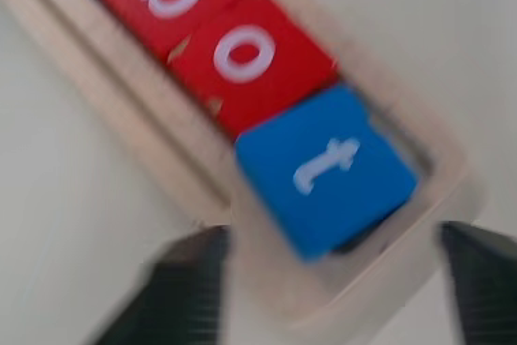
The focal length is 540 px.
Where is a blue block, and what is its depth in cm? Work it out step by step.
Location: (328, 176)
Opposite edges: (287, 112), (366, 228)
Size in pixels = sqrt((366 - 287)^2 + (228 - 112)^2) = 140 px
Real size: about 3.4 cm
Depth = focal length * real size / size in pixels = 540 * 3.4 / 140 = 13.1 cm
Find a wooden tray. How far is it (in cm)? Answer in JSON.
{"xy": [161, 126], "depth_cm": 14.3}
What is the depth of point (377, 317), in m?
0.124
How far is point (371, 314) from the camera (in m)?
0.124
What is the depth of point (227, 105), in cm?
13.6
